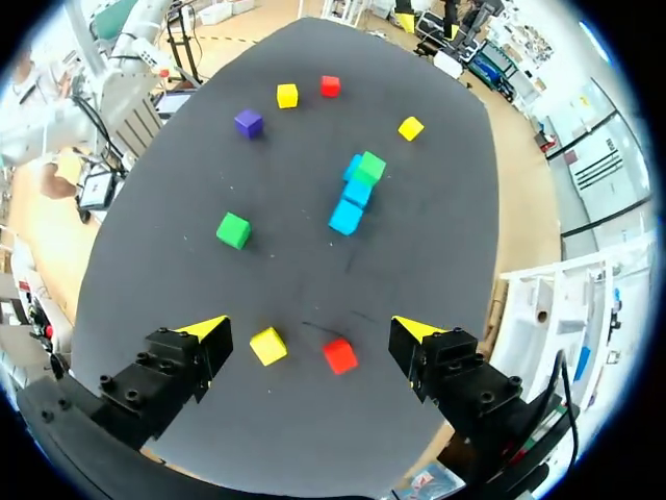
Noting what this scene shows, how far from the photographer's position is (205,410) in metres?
0.208

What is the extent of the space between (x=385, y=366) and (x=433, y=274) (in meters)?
0.154

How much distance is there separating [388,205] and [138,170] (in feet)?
1.338

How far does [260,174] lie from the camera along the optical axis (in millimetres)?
290

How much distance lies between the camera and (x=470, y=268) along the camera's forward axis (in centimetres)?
31.8

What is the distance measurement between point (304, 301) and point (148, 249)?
0.757 feet

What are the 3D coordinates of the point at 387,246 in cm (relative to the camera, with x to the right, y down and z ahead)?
(9.8, 0.6, 29.9)

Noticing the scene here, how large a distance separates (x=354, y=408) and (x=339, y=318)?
14.3 centimetres

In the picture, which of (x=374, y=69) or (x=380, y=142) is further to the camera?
(x=374, y=69)

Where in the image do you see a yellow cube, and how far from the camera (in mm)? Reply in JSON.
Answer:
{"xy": [269, 345], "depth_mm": 218}

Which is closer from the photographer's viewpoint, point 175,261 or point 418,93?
point 175,261

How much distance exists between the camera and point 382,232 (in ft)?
0.990

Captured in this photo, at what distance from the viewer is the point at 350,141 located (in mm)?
327

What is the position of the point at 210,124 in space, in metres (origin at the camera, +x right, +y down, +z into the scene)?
(-0.176, -0.193, 0.294)

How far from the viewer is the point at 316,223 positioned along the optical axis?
0.288 meters

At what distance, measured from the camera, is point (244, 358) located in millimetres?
237

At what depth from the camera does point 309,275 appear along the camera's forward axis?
27.3 cm

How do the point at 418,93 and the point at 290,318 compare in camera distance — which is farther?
the point at 418,93
